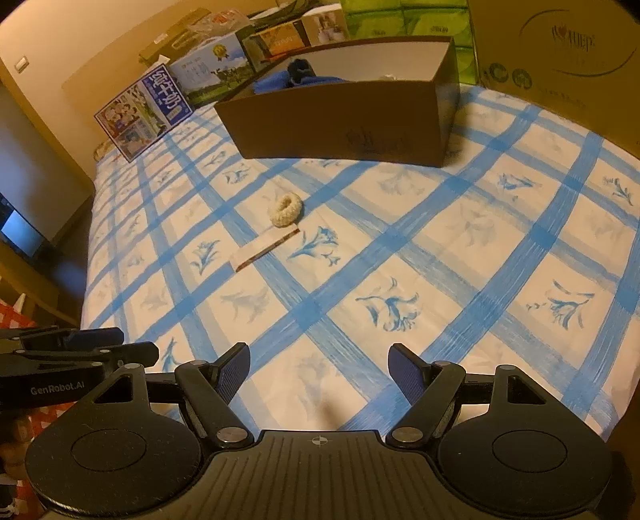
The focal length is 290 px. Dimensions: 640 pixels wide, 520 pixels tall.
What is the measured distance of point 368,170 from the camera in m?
0.367

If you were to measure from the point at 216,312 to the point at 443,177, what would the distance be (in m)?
0.306

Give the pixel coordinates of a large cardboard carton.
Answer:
[560,52]

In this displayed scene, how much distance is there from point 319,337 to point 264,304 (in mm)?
74

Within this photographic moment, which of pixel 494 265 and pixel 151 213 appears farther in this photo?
pixel 151 213

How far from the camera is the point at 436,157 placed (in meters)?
0.324

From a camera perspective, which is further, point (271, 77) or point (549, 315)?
point (271, 77)

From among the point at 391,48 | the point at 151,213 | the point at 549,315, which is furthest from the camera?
the point at 151,213

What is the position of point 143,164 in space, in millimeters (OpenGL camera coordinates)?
(-510, 323, -719)

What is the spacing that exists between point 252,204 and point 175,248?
0.135 m

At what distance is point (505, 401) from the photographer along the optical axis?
0.207 ft

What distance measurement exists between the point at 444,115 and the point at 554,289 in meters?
0.239

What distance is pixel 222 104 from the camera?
393 millimetres

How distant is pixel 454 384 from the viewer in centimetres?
7.8

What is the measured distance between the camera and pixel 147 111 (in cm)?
73.9

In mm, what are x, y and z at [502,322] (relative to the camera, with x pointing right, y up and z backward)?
(152, -38, -213)

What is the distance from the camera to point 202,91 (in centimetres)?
80.1

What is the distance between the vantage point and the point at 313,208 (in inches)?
14.14
